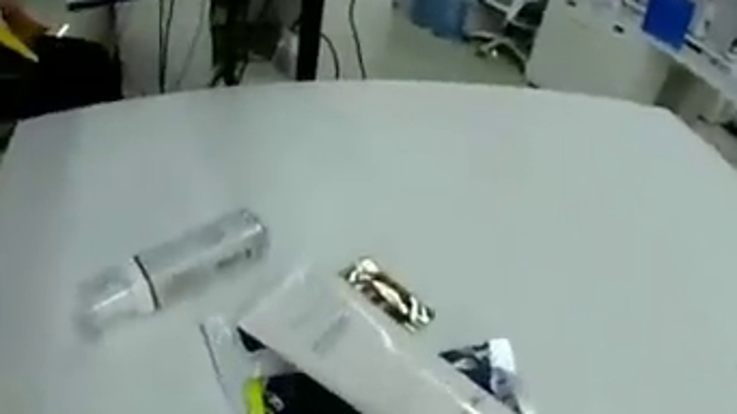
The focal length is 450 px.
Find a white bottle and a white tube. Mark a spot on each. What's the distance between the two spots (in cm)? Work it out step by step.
White bottle: pixel (171, 270), depth ≈ 24.7 cm
White tube: pixel (315, 322), depth ≈ 23.4 cm
Difference across the image ≈ 8.7 cm
Depth difference = 24.7 − 23.4 = 1.3 cm
Straight-line distance = √(difference across the image² + depth difference²) = √(8.7² + 1.3²) = 8.8 cm
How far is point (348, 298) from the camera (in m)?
0.244
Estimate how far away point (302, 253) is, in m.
0.306
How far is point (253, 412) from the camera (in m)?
0.221
